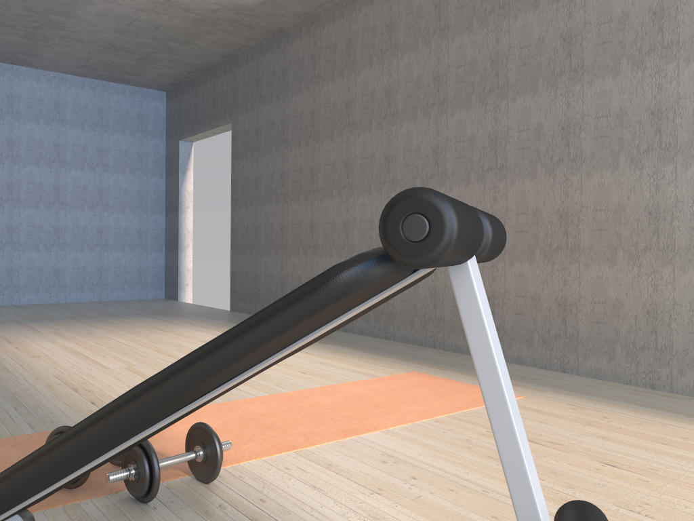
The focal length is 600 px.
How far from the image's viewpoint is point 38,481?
87 cm

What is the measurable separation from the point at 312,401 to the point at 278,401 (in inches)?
6.1

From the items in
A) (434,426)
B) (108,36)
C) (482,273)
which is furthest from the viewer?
(108,36)

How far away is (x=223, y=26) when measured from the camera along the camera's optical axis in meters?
5.65

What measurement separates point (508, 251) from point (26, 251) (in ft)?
19.1

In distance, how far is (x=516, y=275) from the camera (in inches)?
144

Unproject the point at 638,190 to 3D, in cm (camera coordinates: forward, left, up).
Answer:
(308, -149, 36)

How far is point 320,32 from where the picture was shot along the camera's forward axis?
17.3 ft

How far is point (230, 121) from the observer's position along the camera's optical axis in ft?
21.6

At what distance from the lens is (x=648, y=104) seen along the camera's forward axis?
303cm

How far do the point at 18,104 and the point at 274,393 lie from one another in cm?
590

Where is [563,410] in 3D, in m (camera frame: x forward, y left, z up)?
(2.60, -0.94, -0.65)

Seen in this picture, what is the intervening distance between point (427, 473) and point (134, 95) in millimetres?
7216

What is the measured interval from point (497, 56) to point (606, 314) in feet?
5.65

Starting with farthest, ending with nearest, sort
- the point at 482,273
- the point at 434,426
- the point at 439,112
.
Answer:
the point at 439,112 > the point at 482,273 > the point at 434,426

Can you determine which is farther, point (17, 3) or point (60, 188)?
point (60, 188)

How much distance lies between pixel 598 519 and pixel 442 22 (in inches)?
151

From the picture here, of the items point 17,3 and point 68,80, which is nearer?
point 17,3

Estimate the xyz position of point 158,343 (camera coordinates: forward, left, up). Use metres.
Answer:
(4.29, 1.34, -0.59)

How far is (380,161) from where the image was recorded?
183 inches

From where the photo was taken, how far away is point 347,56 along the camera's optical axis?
496 cm

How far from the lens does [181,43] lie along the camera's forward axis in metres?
6.12
